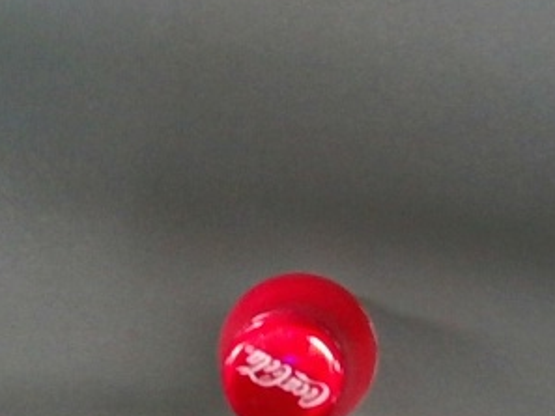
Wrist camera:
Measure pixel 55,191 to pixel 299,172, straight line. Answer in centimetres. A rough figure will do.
12

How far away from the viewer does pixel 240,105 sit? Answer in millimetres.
354

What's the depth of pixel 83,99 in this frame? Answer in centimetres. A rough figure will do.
36

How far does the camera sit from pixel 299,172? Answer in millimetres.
348

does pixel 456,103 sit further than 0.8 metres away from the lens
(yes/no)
no

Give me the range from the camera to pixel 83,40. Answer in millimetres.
363

